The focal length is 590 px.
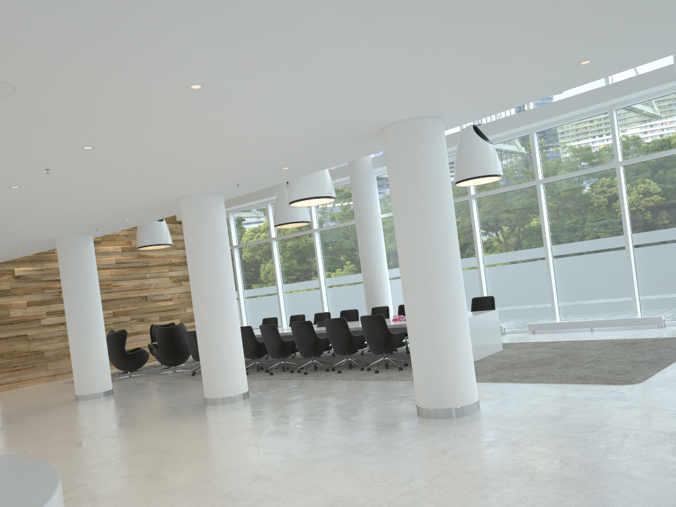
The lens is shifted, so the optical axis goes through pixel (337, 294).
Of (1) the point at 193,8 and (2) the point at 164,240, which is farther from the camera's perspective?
(2) the point at 164,240

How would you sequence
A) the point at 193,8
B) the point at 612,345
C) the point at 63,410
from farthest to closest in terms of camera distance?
the point at 63,410
the point at 612,345
the point at 193,8

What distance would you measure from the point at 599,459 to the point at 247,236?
14.8 metres

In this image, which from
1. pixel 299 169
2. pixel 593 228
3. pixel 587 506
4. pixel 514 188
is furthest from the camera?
pixel 514 188

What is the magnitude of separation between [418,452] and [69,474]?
11.1 feet

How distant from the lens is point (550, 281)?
40.3 ft

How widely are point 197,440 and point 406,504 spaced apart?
3287 mm

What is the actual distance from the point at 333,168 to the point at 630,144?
276 inches

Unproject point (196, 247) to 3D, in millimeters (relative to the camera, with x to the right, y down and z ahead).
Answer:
(-2068, -674, 8548)

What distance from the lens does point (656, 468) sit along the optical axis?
3917 millimetres

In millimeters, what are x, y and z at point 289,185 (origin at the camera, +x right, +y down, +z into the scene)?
(-875, -1952, 10558)

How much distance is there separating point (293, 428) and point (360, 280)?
31.0 ft

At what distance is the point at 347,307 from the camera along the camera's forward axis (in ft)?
52.5

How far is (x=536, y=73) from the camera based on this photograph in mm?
5091

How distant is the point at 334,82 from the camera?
4.68 metres

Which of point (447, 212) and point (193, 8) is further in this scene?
point (447, 212)

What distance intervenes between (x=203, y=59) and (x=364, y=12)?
1.13 metres

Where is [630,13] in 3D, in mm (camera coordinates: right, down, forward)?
(2028, -1947, 4063)

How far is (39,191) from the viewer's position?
7.12m

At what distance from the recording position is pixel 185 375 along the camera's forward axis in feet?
42.0

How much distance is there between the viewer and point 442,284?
19.7 ft

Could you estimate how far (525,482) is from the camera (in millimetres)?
3970

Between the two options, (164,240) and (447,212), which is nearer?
(447,212)
